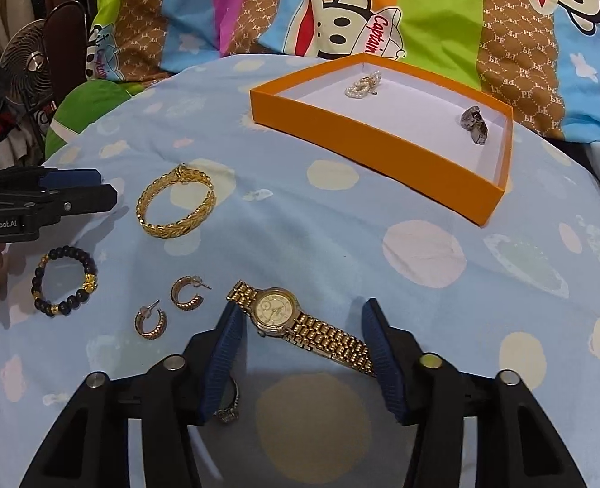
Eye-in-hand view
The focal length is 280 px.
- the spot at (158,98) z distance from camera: 31 cm
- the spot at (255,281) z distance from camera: 14 cm
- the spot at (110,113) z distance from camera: 31 cm
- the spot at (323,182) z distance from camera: 18 cm
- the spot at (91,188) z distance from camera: 14 cm
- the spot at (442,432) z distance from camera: 5 cm
